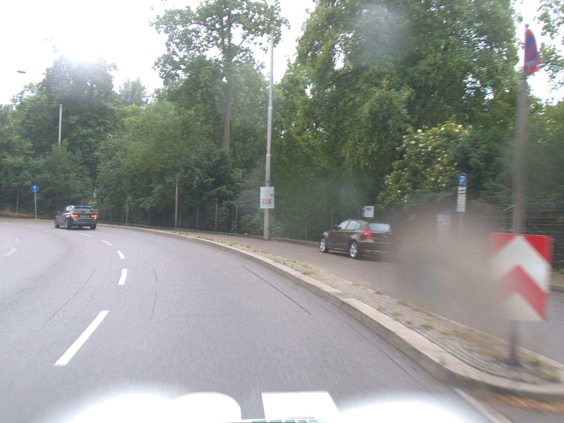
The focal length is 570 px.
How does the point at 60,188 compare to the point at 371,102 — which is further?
the point at 60,188

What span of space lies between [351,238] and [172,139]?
27693 millimetres

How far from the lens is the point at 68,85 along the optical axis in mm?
63481

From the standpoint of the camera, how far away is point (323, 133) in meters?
30.8

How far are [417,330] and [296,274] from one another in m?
5.74

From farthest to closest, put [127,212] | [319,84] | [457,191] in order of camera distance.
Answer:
[127,212] → [319,84] → [457,191]

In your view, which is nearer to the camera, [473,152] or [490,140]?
[473,152]

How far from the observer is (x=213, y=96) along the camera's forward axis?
44.9 m

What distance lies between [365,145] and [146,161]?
75.8ft

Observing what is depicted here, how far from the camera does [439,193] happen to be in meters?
21.9

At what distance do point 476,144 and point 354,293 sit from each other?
593 inches

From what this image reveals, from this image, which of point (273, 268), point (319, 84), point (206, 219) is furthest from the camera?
point (206, 219)

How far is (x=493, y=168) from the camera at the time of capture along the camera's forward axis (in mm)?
21856

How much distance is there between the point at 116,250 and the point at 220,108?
32550 mm

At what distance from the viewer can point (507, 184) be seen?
820 inches

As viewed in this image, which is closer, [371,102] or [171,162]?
[371,102]

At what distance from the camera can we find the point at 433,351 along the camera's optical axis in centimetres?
564

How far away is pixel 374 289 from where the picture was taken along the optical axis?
1043 centimetres

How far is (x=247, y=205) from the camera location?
127 feet

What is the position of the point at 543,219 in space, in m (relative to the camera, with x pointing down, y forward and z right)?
(0.25, 18.20, 8.24)

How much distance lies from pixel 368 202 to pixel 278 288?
18555 millimetres

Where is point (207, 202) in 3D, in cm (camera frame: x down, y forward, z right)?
(-65, 4174, -552)

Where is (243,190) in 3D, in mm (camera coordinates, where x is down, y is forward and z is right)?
(-1497, 43317, -2952)
